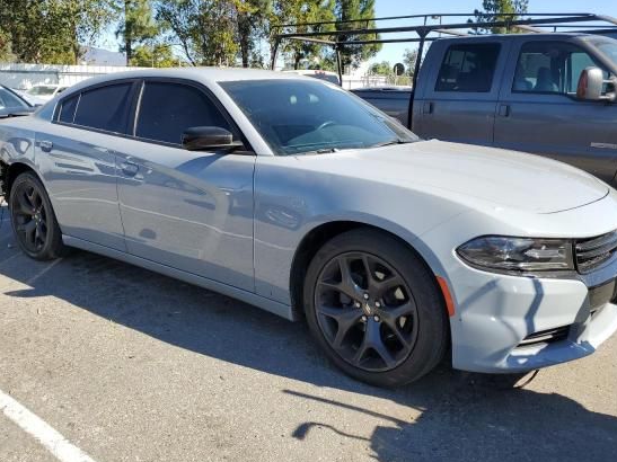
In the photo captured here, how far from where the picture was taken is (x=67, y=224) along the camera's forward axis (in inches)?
187

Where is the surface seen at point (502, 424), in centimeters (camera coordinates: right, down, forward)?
(89, 89, 279)

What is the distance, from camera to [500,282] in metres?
2.62

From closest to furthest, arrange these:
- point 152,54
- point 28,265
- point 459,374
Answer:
point 459,374, point 28,265, point 152,54

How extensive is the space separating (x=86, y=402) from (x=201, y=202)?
1294mm

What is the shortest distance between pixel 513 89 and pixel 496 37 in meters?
0.61

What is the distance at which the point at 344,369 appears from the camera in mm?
3168

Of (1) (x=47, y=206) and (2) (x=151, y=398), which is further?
(1) (x=47, y=206)

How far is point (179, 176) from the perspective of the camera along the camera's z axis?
3731mm

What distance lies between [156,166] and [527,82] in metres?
4.24

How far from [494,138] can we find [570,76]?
36.9 inches

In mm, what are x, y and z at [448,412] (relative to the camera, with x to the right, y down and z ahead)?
(665, 867, 2882)

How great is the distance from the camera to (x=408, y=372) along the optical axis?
9.62 feet

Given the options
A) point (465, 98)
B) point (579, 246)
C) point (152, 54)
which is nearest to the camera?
point (579, 246)

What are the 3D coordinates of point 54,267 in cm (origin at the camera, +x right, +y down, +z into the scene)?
(-211, 31, 503)

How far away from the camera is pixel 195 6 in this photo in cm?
3084

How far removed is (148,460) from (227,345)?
3.69 feet

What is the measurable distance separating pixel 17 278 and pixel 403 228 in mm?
3393

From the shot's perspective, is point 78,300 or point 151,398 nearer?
point 151,398

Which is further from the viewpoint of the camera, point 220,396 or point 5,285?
point 5,285

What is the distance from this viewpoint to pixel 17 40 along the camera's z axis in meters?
29.5

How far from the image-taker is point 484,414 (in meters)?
2.87

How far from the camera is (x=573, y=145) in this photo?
6088 millimetres
